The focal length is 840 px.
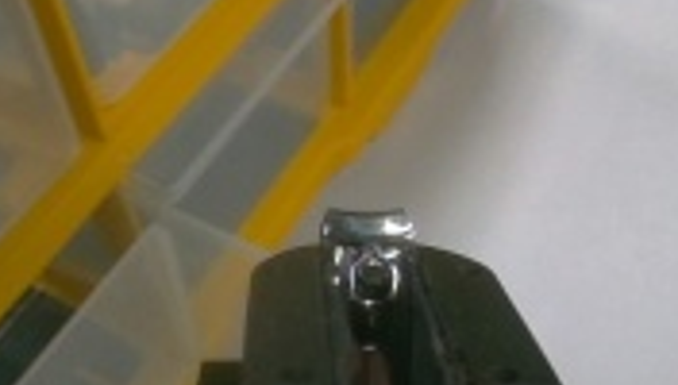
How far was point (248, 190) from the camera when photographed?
297mm

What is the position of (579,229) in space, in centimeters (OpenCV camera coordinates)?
(9.3, 1.5, 33.2)

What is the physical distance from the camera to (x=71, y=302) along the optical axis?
0.706 feet

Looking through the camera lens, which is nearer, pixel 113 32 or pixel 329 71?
pixel 113 32

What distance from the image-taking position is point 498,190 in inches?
13.55

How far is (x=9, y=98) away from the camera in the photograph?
172 millimetres

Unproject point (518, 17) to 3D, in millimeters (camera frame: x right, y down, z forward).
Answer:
(84, -82, 413)

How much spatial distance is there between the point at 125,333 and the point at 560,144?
21.4 cm

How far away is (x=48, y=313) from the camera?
210 mm

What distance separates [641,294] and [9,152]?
0.761 feet

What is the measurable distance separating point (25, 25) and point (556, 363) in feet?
0.688

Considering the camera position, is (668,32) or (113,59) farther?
(668,32)

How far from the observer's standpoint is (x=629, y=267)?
321 millimetres

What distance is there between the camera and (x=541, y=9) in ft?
1.364

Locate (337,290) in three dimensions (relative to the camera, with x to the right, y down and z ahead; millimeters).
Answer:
(0, 11, 96)

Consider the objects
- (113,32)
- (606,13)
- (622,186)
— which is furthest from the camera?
(606,13)

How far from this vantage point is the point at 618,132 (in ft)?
1.197

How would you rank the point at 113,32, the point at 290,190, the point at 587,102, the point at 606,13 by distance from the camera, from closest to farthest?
the point at 113,32
the point at 290,190
the point at 587,102
the point at 606,13

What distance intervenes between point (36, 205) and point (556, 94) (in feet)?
0.840

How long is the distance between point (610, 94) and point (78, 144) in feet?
0.846

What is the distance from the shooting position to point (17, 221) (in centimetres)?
18.5

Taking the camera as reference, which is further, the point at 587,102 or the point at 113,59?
the point at 587,102

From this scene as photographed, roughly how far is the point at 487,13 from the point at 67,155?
0.881 feet
